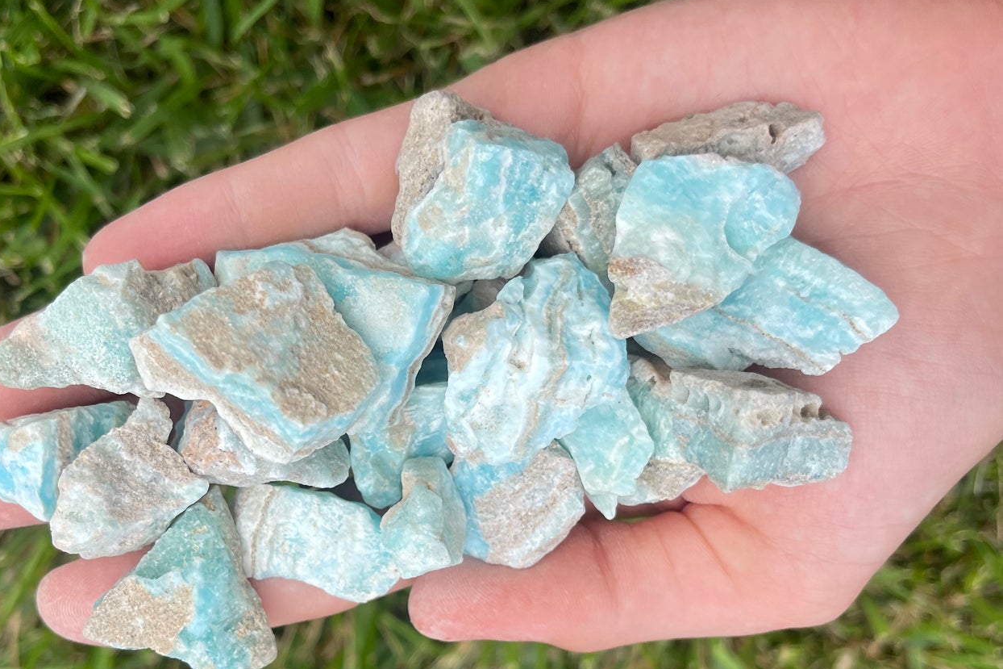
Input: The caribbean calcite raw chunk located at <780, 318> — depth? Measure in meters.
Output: about 0.325 m
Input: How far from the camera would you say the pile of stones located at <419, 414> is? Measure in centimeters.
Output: about 33.9 cm
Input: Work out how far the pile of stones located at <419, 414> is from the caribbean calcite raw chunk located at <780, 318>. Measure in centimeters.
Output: about 7.1 cm
